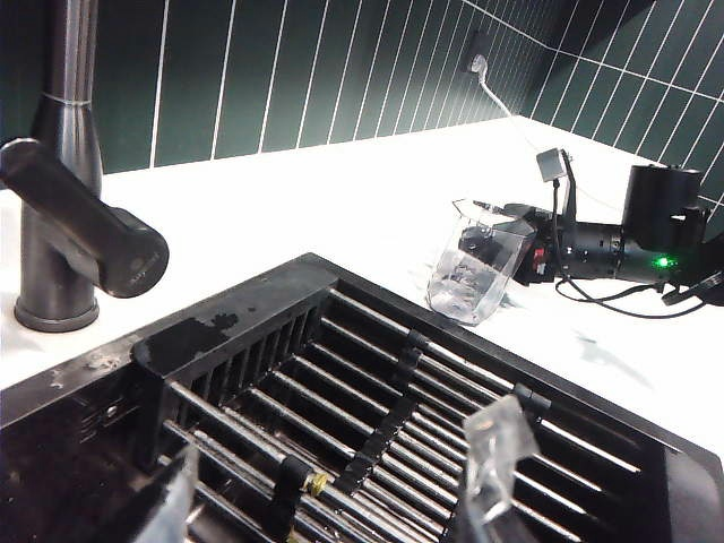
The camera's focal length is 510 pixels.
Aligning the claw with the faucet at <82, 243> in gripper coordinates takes 13.3 centimeters left and 3.0 centimeters down.
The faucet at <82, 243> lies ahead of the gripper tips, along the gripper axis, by 16.1 centimeters.
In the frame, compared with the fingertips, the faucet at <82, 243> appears higher.
